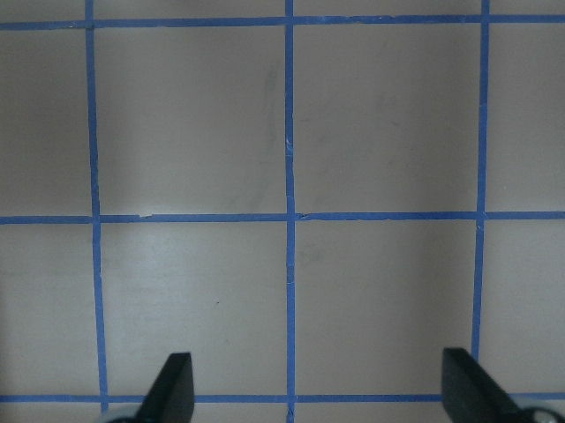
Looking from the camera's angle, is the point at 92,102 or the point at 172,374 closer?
the point at 172,374

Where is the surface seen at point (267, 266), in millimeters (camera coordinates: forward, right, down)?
(524, -21, 70)

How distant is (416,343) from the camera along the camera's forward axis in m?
0.531

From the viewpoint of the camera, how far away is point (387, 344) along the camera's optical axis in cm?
53.1

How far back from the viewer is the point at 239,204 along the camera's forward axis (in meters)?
0.518

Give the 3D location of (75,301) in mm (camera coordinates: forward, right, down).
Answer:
(530, -270, 117)

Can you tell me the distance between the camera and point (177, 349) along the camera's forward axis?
534 mm

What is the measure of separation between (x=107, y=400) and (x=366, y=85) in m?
0.528

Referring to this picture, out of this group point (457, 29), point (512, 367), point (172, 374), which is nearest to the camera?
point (172, 374)

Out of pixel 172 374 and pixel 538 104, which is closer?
pixel 172 374

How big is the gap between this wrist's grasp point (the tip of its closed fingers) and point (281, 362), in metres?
0.400

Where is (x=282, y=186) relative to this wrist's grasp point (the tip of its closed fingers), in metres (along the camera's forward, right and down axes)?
(0.356, -0.015, -0.089)

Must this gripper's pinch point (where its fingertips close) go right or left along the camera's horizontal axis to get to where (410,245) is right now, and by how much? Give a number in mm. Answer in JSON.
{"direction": "right", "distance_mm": 149}

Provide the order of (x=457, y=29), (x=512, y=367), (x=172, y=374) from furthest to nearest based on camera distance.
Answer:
(x=512, y=367) > (x=457, y=29) > (x=172, y=374)

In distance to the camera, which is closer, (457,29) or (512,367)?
(457,29)

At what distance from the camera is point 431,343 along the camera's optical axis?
0.531m

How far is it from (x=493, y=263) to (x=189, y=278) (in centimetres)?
38.8

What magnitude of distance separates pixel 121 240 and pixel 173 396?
0.438m

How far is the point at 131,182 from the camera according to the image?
20.36 inches

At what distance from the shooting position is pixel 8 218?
1.712 ft

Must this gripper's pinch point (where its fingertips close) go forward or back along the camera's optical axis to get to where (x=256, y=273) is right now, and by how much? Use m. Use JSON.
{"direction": "forward", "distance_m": 0.365}

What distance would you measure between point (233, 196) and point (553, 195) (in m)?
0.402

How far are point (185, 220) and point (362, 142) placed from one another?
24.3cm

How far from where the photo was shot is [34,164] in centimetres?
51.6

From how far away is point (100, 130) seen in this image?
512mm

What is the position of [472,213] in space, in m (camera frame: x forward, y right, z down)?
(0.517, 0.237, 0.003)

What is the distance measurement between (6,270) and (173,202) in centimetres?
23.5
